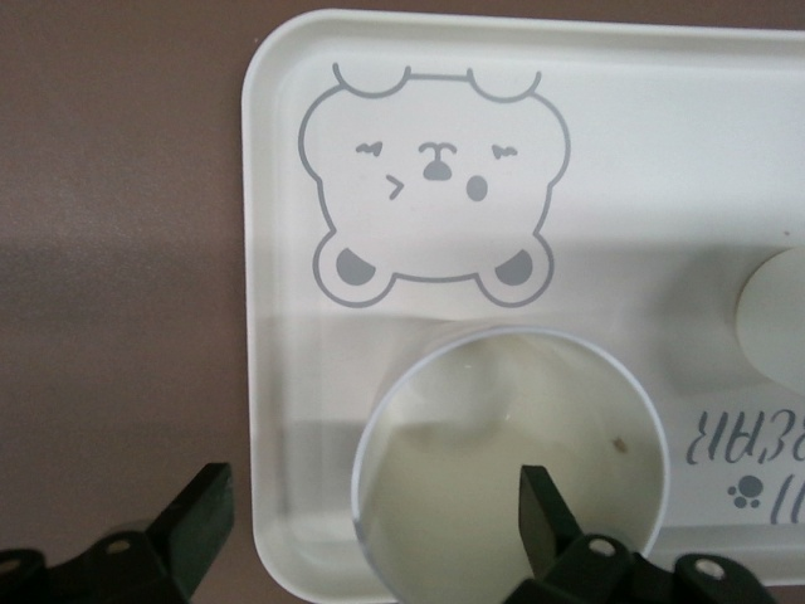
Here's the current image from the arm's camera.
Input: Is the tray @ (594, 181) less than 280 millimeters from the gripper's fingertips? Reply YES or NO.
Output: YES.
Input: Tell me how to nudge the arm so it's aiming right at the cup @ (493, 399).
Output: Right: 45 millimeters, up: 22 millimeters.
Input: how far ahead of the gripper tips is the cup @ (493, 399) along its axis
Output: ~35 millimeters.
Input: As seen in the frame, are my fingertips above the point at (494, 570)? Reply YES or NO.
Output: YES.
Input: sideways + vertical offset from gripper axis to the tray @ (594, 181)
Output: Right: 84 millimeters, up: 109 millimeters.
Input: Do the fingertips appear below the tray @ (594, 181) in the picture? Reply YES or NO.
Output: YES.
